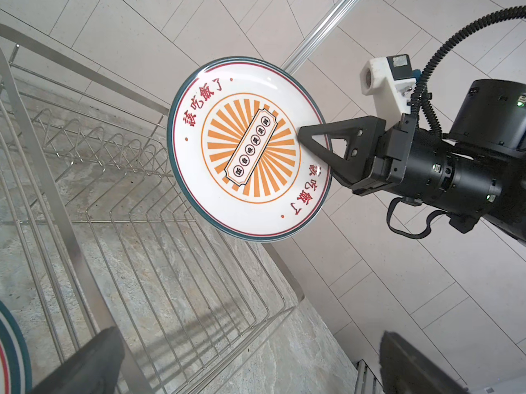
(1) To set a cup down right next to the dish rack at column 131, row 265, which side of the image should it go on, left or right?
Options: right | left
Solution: left
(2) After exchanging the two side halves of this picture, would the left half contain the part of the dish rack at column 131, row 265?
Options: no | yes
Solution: no
